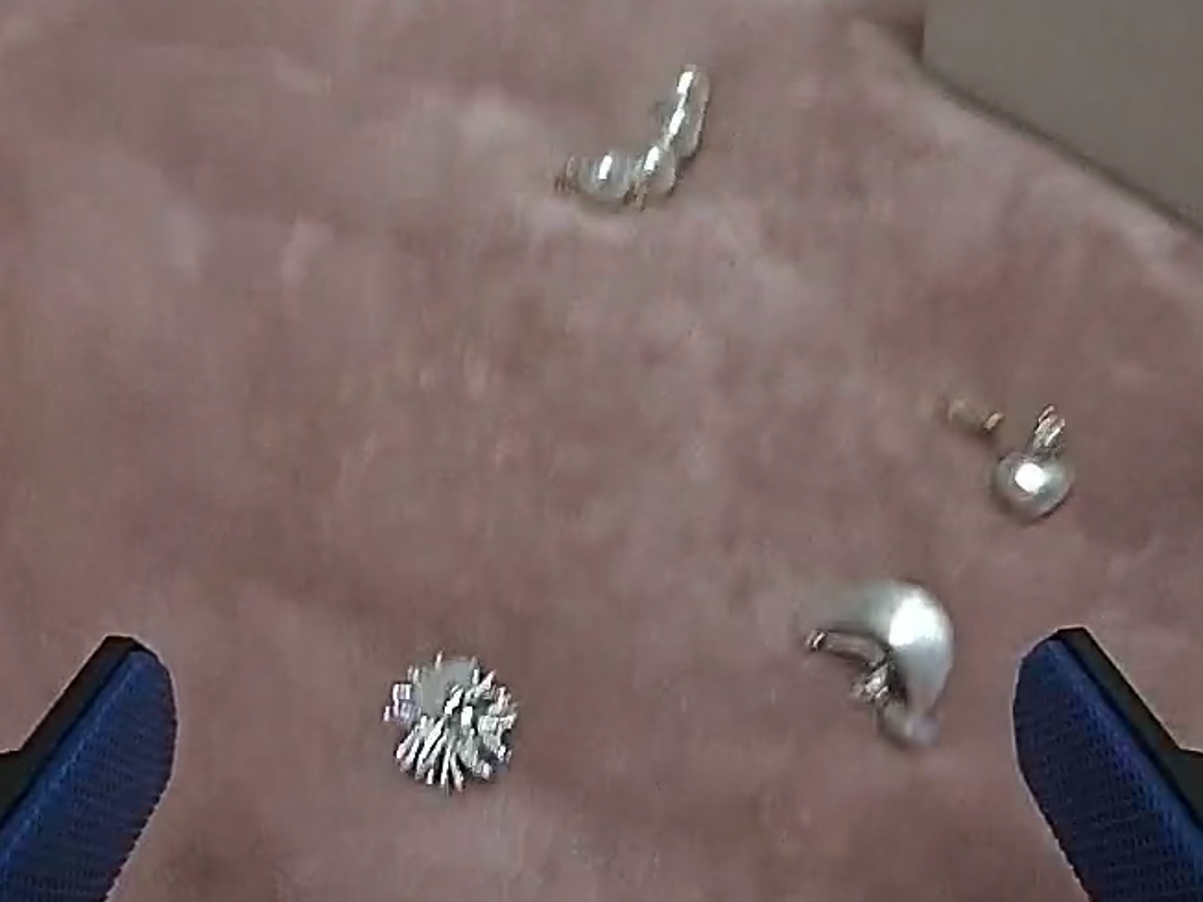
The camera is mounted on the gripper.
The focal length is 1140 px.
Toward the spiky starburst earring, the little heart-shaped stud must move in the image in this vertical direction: down.
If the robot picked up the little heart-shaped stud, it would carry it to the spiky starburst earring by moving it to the left in the frame.
